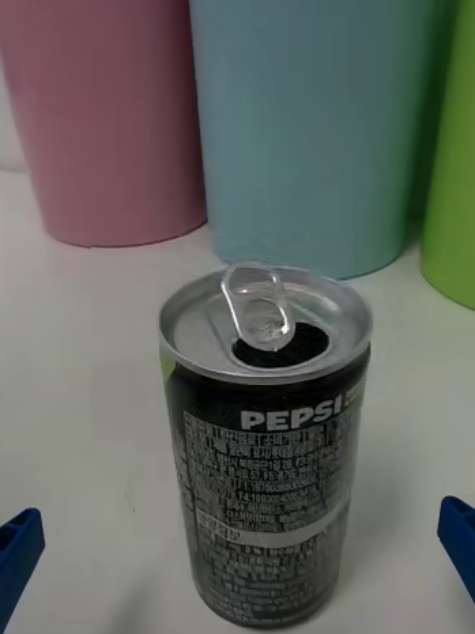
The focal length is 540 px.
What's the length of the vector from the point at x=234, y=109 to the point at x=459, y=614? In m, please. approx. 0.288 m
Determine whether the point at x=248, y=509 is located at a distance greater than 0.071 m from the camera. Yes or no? yes
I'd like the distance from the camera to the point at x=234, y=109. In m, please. approx. 0.334 m
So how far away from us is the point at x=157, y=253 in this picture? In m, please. approx. 0.424 m
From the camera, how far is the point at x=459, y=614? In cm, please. approx. 16.4 cm
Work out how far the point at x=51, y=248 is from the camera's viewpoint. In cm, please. approx. 44.1 cm
